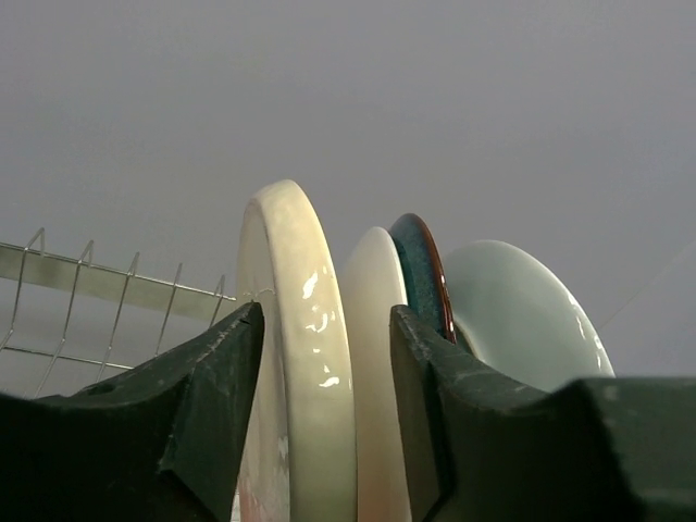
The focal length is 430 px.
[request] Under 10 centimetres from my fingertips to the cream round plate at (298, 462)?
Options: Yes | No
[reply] Yes
